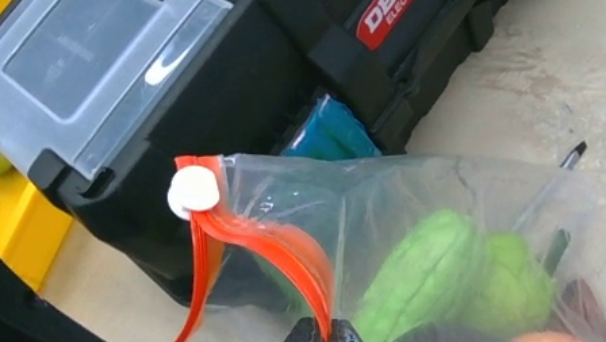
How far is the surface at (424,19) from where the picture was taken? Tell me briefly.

Roughly 33.7 centimeters from the viewpoint.

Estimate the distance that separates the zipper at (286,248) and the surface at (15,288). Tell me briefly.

Just about 10.7 centimeters.

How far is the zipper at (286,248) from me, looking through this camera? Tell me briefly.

It's about 14.3 centimeters away.

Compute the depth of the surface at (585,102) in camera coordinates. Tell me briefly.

Roughly 39.6 centimeters.

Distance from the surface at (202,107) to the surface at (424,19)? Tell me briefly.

About 14.4 centimeters apart.

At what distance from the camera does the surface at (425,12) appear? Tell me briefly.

Close to 33.6 centimeters.

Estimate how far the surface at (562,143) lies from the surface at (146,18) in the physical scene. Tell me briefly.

It's about 27.7 centimeters.

